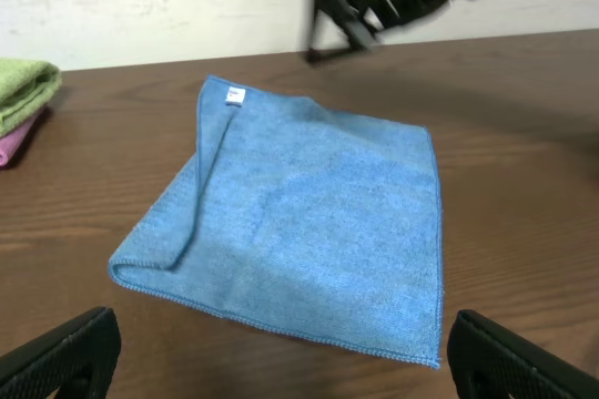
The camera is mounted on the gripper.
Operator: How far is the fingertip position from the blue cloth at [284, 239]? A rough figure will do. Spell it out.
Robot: Twenty-one centimetres
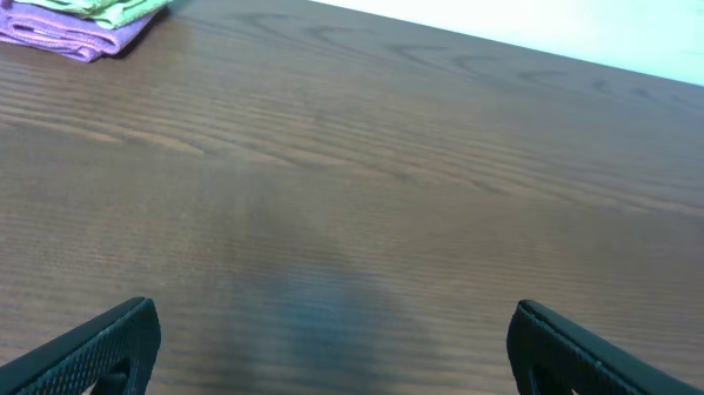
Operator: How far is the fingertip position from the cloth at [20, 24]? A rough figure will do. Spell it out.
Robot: Forty-one centimetres
